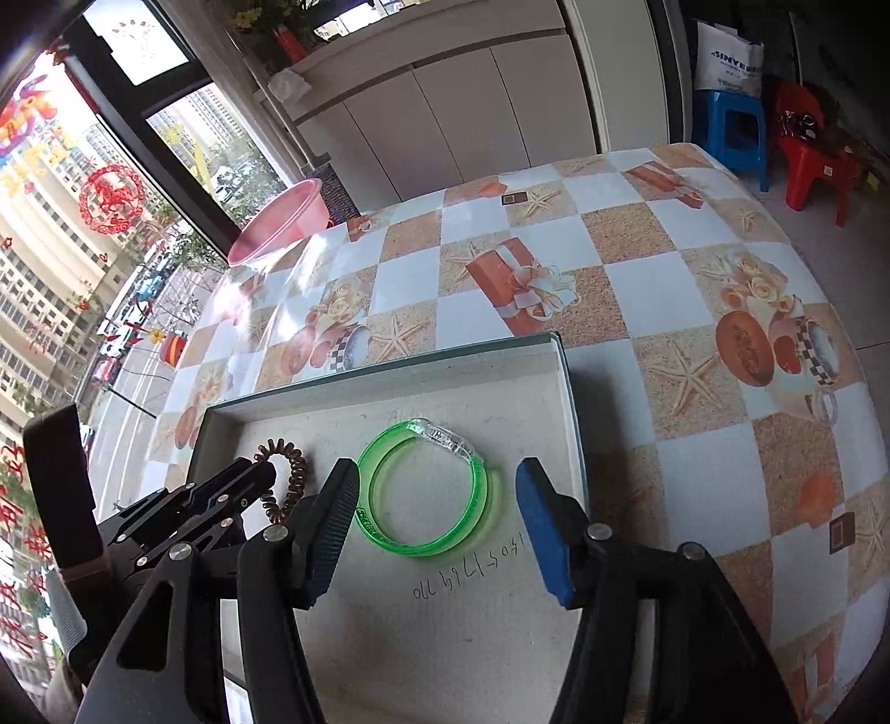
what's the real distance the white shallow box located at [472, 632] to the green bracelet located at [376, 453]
11.7cm
